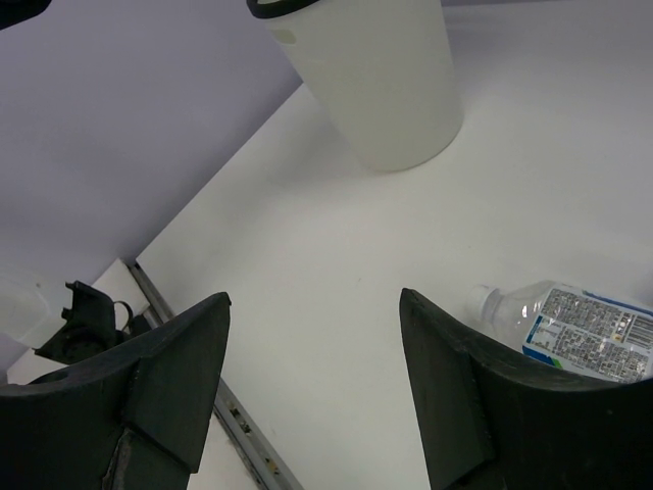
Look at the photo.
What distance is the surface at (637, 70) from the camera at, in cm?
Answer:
43.7 centimeters
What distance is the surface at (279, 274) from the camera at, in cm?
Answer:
52.7 centimeters
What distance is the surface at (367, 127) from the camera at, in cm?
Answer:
46.8 centimeters
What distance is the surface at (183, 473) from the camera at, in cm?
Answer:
10.2 centimeters
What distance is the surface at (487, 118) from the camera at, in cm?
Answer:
50.6 centimeters
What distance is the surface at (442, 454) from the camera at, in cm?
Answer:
9.7 centimeters
